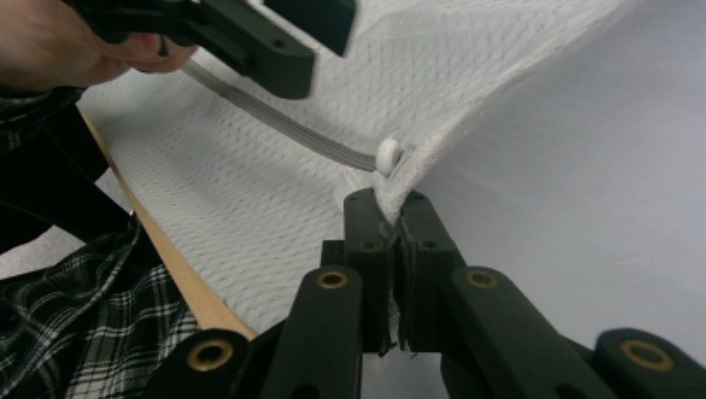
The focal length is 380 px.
Between the spot at (123, 31) and the spot at (106, 242), the greater distance from the camera belongs to the spot at (106, 242).
Looking at the spot at (510, 183) and the spot at (166, 166), what sits nearer the lens is the spot at (510, 183).
The spot at (456, 389) sits 6.9 centimetres from the camera.
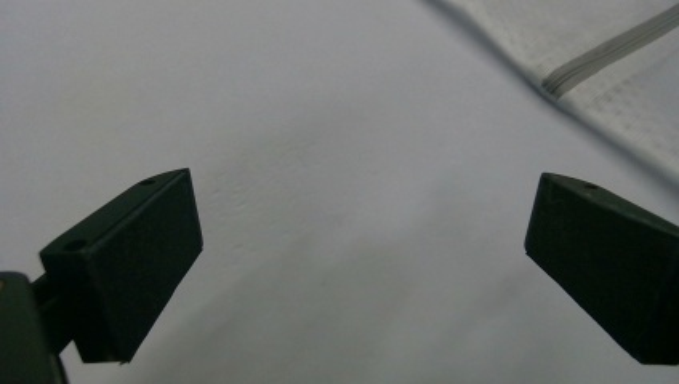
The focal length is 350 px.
Between the spot at (282, 364) and the spot at (359, 88), the greater distance from the camera belongs to the spot at (359, 88).
Looking at the spot at (39, 63) and the spot at (383, 344), what sits nearer the lens is the spot at (383, 344).
The spot at (421, 103) sits 17.1 centimetres from the camera.
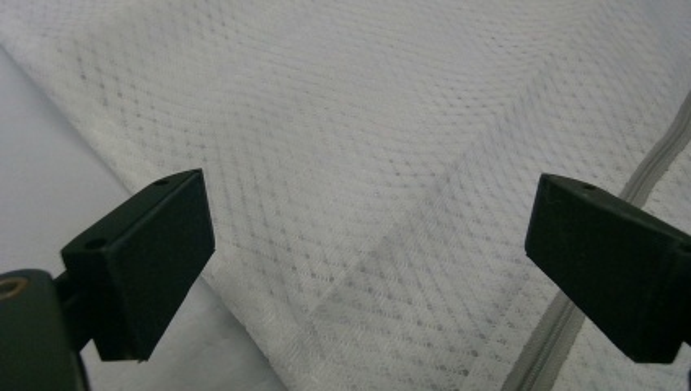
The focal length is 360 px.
The spot at (170, 103) sits 16.1 centimetres from the camera.
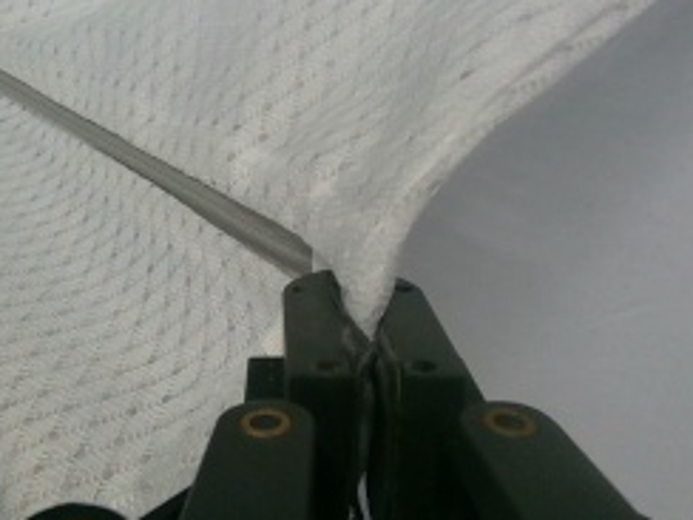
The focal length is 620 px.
The spot at (44, 279) sits 19.0 centimetres from the camera.
